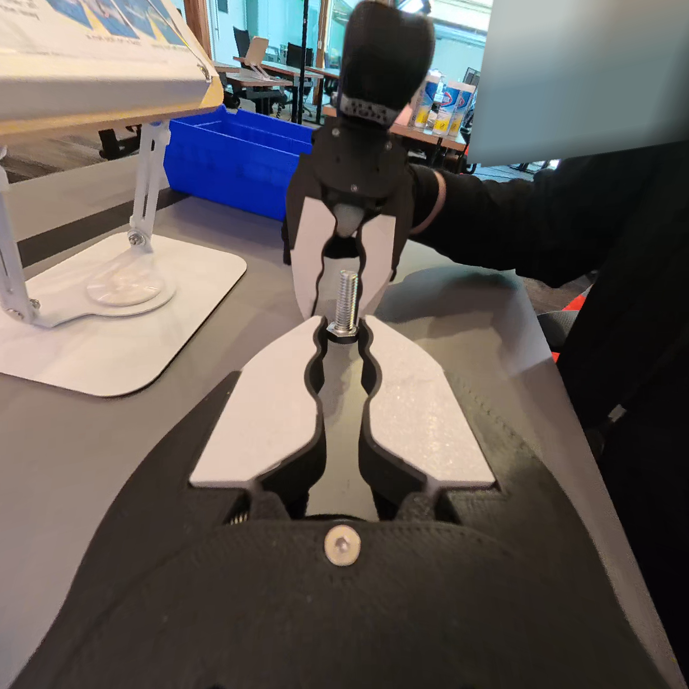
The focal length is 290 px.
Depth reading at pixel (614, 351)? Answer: 264 mm
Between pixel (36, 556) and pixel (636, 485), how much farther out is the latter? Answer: 82 mm
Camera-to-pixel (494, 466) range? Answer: 66 mm
